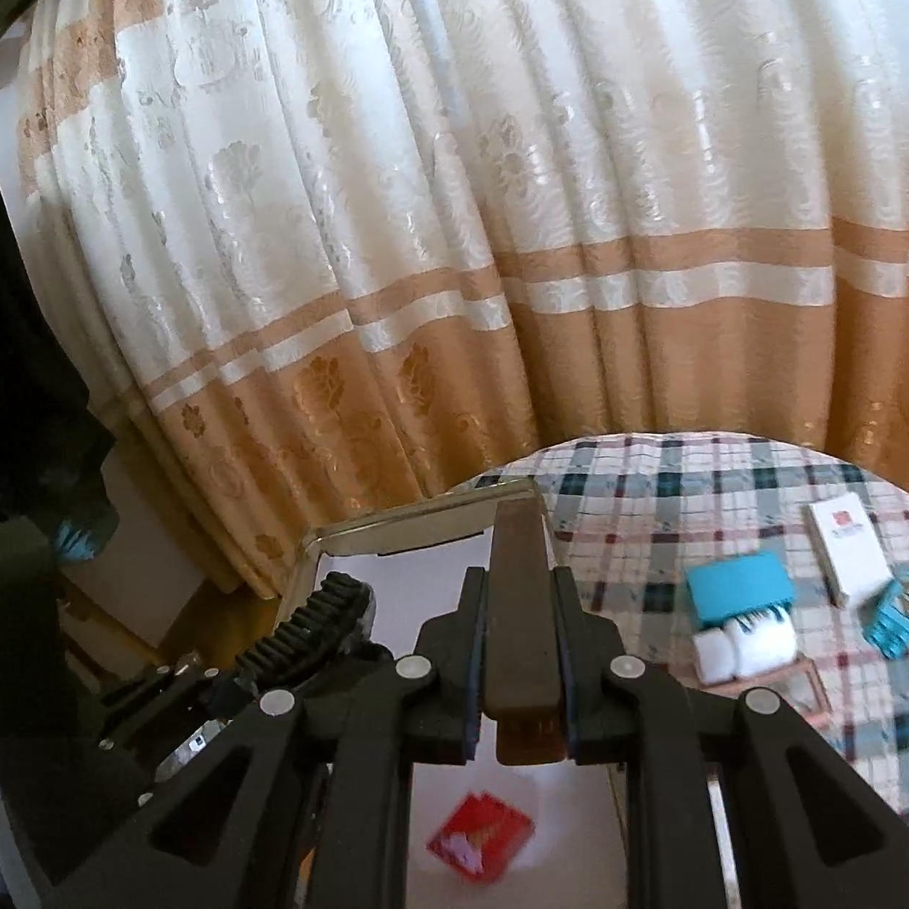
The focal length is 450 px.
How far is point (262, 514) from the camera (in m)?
0.866
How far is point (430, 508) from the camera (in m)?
0.338
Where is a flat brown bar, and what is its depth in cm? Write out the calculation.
Location: (518, 604)
Edge pixels: (486, 634), (555, 627)
Apparent span = √((555 - 486)² + (634 - 627)²) = 69 px
Real span ≈ 1.5 cm
Depth = focal length × real span / apparent span = 450 × 1.5 / 69 = 9.8 cm
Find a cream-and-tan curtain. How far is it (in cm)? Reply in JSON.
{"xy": [508, 254], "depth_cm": 40.6}
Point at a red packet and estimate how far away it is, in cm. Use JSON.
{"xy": [479, 833], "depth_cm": 15.1}
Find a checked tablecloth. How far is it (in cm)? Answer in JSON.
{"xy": [835, 618], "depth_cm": 21.9}
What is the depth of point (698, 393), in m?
0.407
